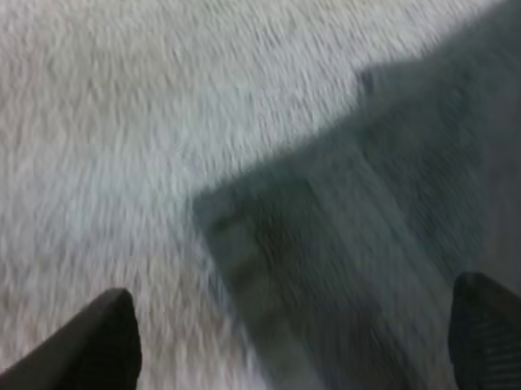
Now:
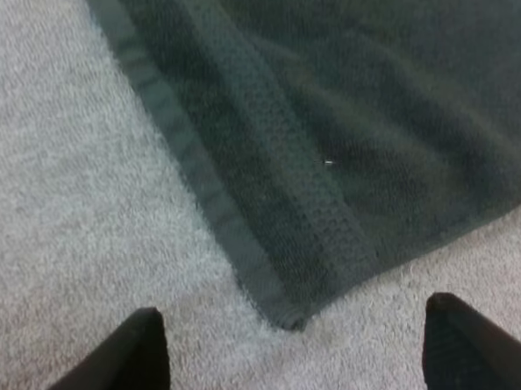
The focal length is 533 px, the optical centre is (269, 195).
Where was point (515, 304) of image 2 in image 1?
out of view
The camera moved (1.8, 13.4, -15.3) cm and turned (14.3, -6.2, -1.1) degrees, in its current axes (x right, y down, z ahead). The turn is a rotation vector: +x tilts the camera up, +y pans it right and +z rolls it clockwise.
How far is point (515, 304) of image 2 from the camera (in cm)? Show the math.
Same point in image 1: out of view, so can't triangulate
Depth ≈ 27.9 cm
